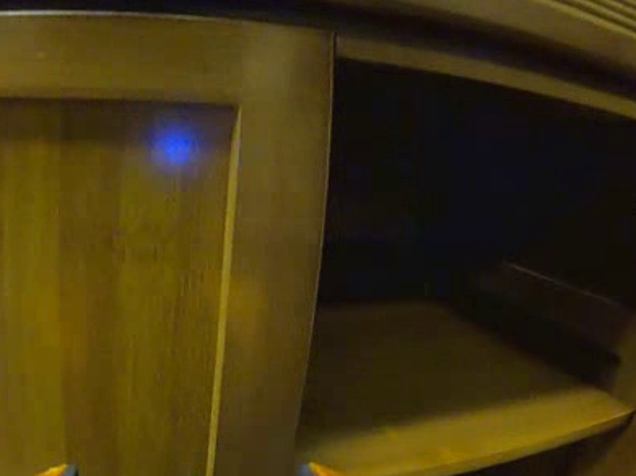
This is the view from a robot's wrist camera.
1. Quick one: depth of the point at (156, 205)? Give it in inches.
About 6.4in.
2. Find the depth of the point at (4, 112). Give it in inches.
About 5.4in.
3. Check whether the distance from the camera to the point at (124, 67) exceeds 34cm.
No.
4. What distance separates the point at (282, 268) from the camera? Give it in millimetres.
About 179mm.
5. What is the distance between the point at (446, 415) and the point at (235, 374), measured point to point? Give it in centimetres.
About 16.3cm.
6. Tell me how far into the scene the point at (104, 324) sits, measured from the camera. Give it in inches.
About 6.4in.
